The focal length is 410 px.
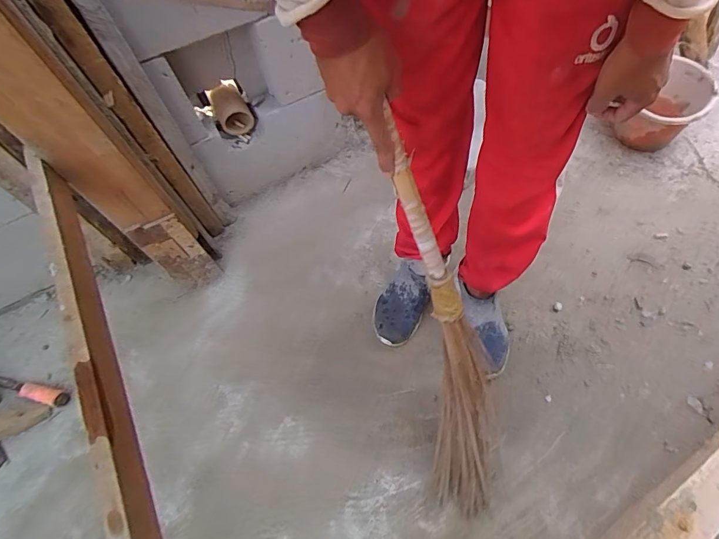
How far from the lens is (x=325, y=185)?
1.138 metres

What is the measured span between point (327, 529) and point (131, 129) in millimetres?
793

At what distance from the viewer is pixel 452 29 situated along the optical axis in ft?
1.620

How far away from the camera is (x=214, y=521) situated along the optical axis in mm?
798

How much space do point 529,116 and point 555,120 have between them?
0.034 metres

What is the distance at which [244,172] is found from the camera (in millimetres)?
1066

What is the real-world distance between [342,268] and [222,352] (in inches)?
12.94

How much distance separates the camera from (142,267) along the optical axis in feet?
3.517

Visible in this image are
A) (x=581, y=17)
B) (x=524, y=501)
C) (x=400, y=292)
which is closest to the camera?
(x=581, y=17)

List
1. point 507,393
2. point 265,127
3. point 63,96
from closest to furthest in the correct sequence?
point 63,96 → point 507,393 → point 265,127

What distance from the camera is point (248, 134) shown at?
3.360ft

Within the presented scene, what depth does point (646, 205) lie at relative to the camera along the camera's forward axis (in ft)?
3.325

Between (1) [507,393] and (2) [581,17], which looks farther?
(1) [507,393]

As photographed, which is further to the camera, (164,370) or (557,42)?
(164,370)

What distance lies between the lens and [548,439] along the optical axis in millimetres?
789

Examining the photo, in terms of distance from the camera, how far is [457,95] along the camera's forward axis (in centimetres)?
57.8

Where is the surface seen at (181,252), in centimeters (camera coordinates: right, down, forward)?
(-36.9, -3.5, 90.8)

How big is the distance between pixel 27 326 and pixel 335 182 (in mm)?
794

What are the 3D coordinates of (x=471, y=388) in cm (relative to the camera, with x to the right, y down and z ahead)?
(18.4, 19.5, 66.1)

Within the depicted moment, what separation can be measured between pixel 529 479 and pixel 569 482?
75 millimetres

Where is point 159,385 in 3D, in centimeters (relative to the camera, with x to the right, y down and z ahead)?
(-41.7, 24.6, 92.1)

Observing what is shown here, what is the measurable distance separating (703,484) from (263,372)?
77.8 centimetres

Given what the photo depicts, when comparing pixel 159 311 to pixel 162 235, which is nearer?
pixel 162 235
